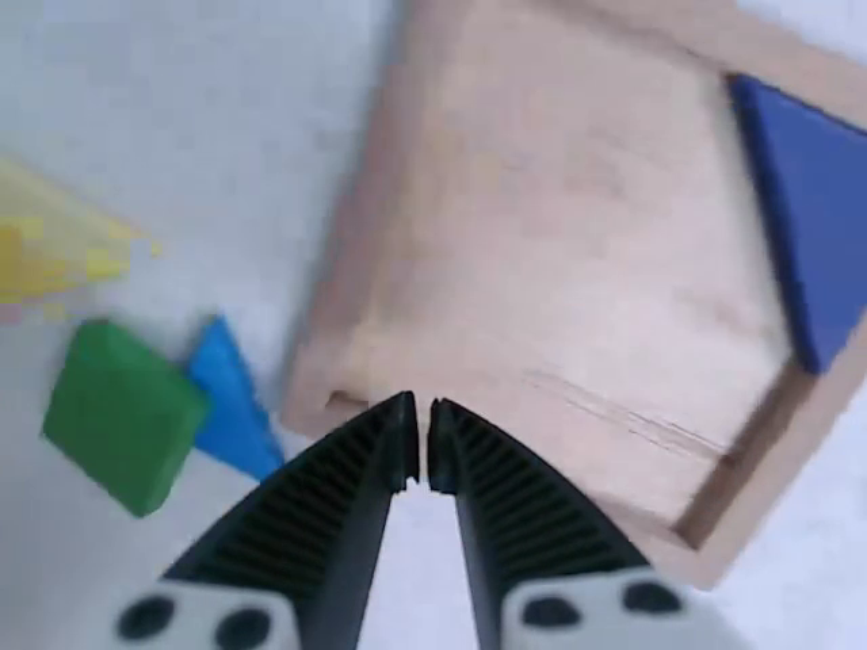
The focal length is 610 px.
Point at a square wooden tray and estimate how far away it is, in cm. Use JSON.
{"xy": [542, 271], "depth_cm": 14.3}
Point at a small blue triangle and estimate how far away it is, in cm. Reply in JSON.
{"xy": [232, 408], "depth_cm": 15.0}
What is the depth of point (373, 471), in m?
0.107
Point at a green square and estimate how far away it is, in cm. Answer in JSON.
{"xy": [115, 413], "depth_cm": 14.5}
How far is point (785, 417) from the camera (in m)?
0.151
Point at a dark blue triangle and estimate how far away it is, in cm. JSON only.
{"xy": [806, 230], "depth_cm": 13.3}
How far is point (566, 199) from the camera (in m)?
0.137
